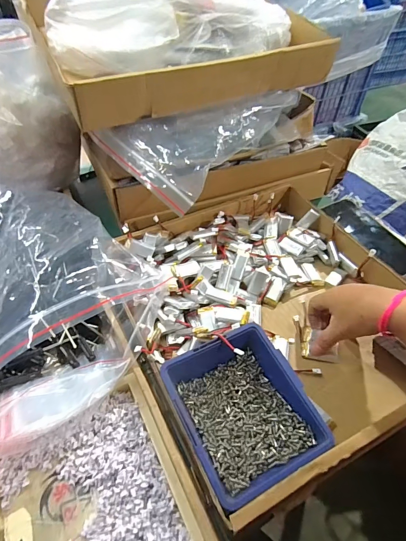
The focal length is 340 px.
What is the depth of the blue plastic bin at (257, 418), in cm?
33.9
